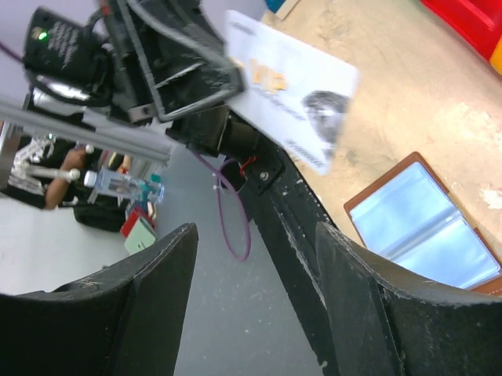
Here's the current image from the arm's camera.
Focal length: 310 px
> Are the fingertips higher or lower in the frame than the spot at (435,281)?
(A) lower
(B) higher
B
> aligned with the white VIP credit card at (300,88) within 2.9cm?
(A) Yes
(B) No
B
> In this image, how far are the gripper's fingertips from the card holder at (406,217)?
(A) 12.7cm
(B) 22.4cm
B
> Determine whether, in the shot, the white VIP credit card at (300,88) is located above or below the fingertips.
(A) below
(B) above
B
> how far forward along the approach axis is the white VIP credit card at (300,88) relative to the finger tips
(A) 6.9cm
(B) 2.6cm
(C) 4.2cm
C
